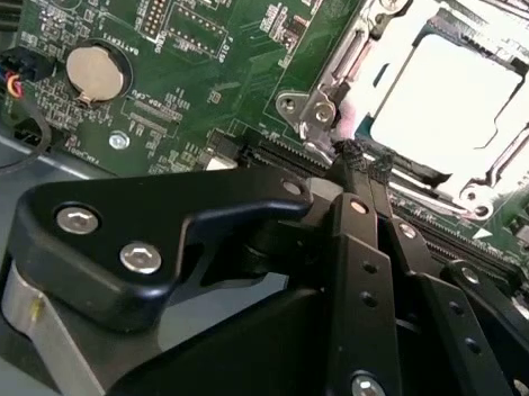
If I'm looking through this camera, how far away is the coin battery at pixel (98, 69)? No need to be exact. Write numbers in words.

sixteen centimetres

gripper aperture needed for the coin battery at pixel (98, 69)? No need to be exact. Write numbers in words.

two centimetres

Estimate how far from the lens the cpu cover at pixel (333, 64) is. No need to be exact. Write numbers in words.

sixteen centimetres

